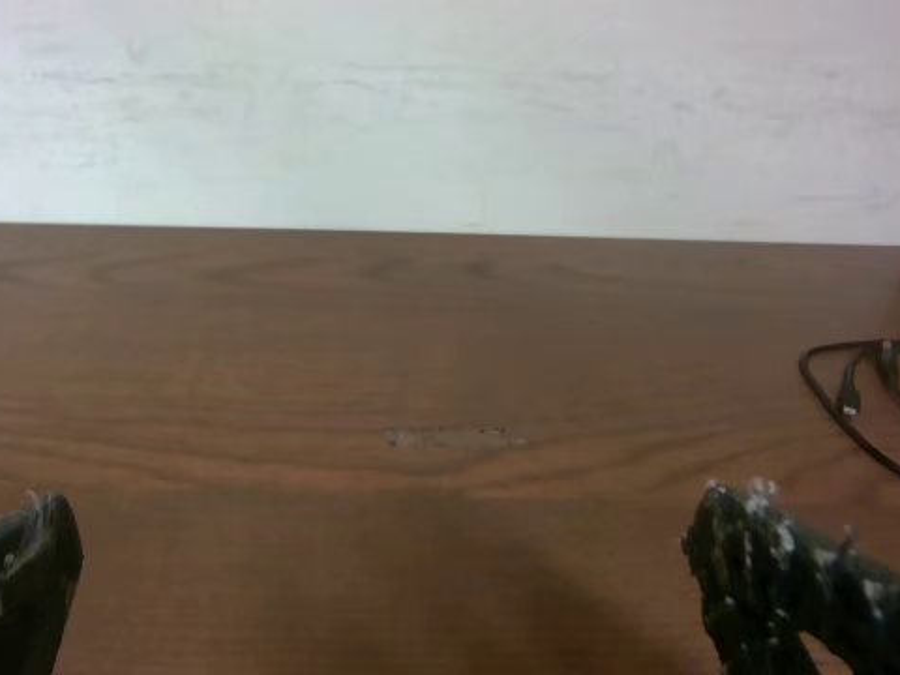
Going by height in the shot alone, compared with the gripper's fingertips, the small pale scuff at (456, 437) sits higher.
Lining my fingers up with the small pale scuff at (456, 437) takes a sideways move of 2 in right.
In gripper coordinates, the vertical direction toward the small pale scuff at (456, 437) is down.
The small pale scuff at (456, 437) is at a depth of 14 in.
